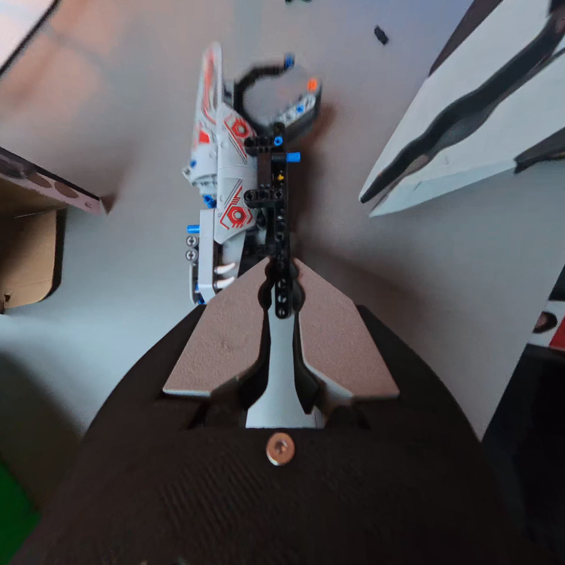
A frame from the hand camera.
ok so pixel x=288, y=97 and the black beam seen at x=282, y=293, which one is further away from the camera in this shot
Options: pixel x=288, y=97 | the black beam seen at x=282, y=293
pixel x=288, y=97
What is the distance between the camera and the lego model seen at x=236, y=182?
Options: 0.073 m | 0.138 m
0.138 m
How far away does the cardboard box seen at x=26, y=244 sit from the point where this was shot?
Options: 0.218 m | 0.050 m | 0.133 m | 0.082 m
0.218 m
The grey table seen at x=398, y=306 — depth?
Options: 0.168 m | 1.278 m | 0.331 m | 0.650 m
0.168 m
I need to know if pixel x=64, y=448 is closer than 0.43 m to the camera.
Options: Yes | No
Yes
